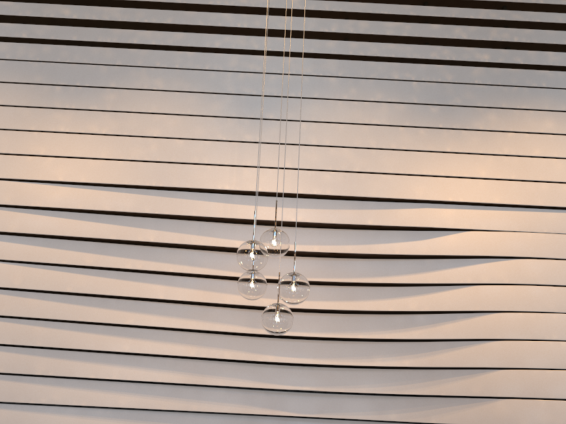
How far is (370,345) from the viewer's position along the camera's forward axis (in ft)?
12.9

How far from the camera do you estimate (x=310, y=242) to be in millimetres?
3875

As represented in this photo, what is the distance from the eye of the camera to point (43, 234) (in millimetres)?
3746

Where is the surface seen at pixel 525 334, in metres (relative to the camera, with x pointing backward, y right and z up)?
(-3.58, 1.53, -0.77)

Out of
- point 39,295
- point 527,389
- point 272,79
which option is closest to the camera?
point 527,389

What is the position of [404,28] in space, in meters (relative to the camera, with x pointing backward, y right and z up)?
(-4.31, 0.88, 1.32)

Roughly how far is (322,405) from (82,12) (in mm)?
3328

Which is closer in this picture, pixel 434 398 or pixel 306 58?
pixel 434 398

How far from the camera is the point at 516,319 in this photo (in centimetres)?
362

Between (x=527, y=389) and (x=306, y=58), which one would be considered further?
(x=306, y=58)

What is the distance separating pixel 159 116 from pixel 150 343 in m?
1.56

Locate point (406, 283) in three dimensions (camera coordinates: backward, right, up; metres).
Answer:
(-3.85, 0.83, -0.49)

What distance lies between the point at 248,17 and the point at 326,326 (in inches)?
90.6

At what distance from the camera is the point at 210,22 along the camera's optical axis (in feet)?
14.0

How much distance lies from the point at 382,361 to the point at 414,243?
84cm

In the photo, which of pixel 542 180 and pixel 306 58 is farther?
pixel 306 58

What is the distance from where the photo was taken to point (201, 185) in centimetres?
384

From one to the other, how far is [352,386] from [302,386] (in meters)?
0.35

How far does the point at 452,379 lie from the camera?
12.1 feet

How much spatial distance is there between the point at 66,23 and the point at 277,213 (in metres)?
2.13

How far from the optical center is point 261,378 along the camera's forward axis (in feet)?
13.0

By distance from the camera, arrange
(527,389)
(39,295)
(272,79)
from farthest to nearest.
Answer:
(272,79), (39,295), (527,389)

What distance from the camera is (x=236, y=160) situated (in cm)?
391
